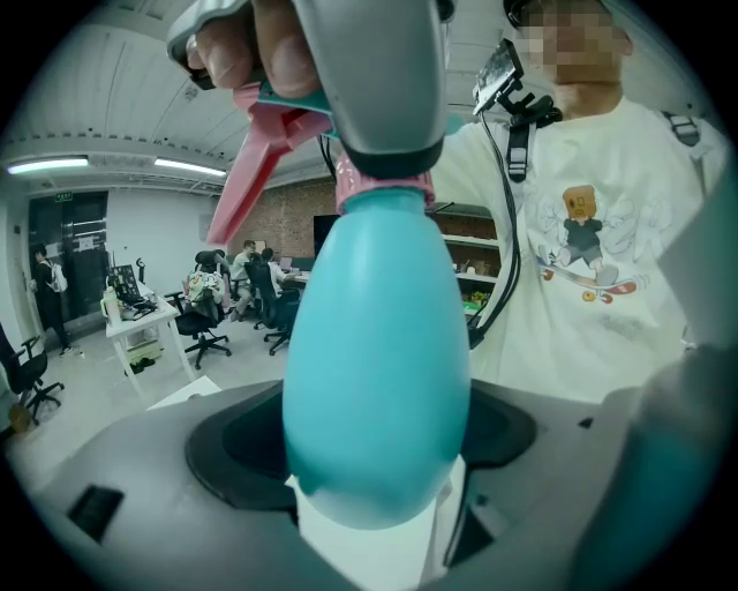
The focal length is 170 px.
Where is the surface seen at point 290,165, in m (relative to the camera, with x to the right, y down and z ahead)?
(-1.511, -2.567, 2.779)

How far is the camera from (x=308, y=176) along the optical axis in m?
2.789

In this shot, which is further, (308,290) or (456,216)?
(456,216)

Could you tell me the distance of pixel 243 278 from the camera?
247.1 centimetres

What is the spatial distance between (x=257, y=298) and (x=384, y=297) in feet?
9.089

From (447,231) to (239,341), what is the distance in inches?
129.87

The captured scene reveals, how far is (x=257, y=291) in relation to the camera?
7.383ft

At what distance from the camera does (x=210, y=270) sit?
1635 millimetres

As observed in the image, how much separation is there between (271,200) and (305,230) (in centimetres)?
121.2

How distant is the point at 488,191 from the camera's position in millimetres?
248

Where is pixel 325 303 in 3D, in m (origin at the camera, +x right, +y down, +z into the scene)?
(-0.016, 0.003, 0.067)

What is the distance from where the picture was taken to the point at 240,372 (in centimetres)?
149.7

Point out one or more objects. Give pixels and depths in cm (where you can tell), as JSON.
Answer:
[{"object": "pink collar", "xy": [355, 182], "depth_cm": 7.1}, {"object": "pink trigger", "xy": [261, 161]}, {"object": "teal spray bottle", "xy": [376, 371], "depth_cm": 5.8}]

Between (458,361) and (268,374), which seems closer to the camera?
(458,361)

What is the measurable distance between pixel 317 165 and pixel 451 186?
11.211 feet

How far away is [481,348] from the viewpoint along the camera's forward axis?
9.69 inches

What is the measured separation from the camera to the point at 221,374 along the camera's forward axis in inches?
55.37

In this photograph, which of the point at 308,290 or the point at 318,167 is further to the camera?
the point at 318,167
